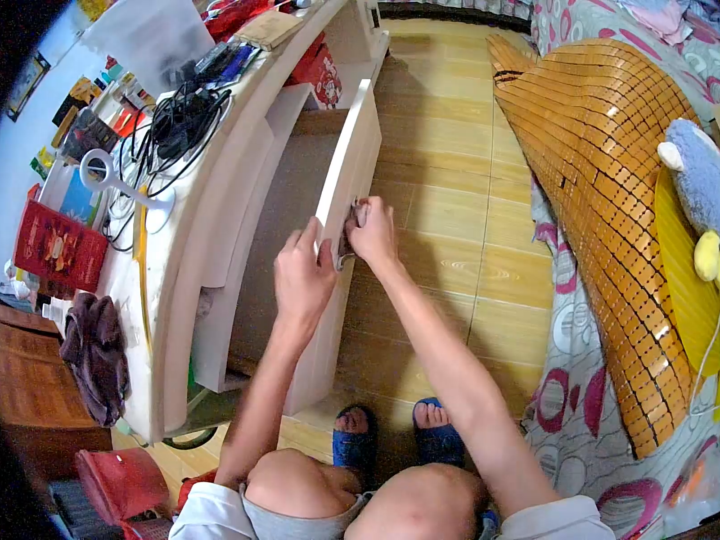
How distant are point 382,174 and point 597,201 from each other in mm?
576

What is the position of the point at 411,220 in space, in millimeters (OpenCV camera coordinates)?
(130, -126, 694)

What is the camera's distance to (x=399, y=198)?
2.357 ft

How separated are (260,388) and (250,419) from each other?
41mm

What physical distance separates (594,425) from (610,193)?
0.32 metres

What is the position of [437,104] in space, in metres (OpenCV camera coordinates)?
(0.241, -0.553, 0.777)

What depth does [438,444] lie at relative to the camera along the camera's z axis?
520 mm

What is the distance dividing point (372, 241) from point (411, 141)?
1.595ft

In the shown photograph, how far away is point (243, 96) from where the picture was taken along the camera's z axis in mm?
274

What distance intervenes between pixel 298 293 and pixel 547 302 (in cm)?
54.4

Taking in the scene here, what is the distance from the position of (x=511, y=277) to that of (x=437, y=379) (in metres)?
0.39

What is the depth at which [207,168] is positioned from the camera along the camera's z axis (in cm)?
26.1

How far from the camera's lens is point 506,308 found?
0.56 m

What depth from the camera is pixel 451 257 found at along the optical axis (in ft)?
2.06

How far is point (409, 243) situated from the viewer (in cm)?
67.7

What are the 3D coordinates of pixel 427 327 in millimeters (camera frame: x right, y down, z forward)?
(84, 72, 335)

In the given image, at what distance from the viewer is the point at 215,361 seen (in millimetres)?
365

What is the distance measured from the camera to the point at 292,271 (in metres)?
0.32
